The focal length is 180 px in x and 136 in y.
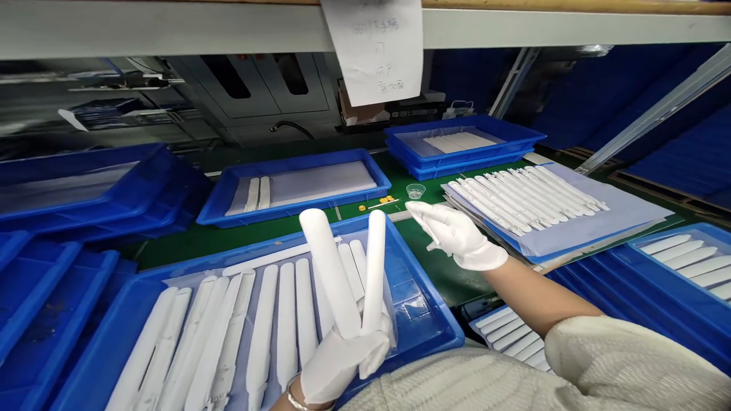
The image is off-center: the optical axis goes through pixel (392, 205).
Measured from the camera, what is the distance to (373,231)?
25.5 cm

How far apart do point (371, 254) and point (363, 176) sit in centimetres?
54.8

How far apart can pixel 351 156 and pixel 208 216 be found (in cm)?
59.1

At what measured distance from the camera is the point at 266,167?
2.493ft

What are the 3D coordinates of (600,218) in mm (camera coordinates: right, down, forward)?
(557, 47, 476)

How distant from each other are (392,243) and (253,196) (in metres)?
0.56

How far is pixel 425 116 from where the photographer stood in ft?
4.25

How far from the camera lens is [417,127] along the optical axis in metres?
0.88

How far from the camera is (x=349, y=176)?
0.73 metres

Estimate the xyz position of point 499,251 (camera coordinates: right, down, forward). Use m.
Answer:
(0.157, 0.090, 0.259)

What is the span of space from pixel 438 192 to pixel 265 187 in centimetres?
63.9

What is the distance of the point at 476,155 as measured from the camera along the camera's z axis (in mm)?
677

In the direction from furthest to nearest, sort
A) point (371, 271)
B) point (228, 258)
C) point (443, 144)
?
point (443, 144)
point (228, 258)
point (371, 271)

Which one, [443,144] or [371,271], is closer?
[371,271]

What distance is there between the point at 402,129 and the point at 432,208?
78.2 centimetres

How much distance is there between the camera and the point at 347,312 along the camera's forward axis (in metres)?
0.23

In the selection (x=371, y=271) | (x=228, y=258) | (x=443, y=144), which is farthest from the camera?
(x=443, y=144)

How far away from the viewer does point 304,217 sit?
20.6 centimetres

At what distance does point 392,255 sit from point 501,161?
2.374ft

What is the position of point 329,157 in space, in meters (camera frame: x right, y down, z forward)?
(-0.294, -0.298, 0.834)

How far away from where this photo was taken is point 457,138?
86.6 centimetres

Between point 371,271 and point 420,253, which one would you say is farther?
point 420,253
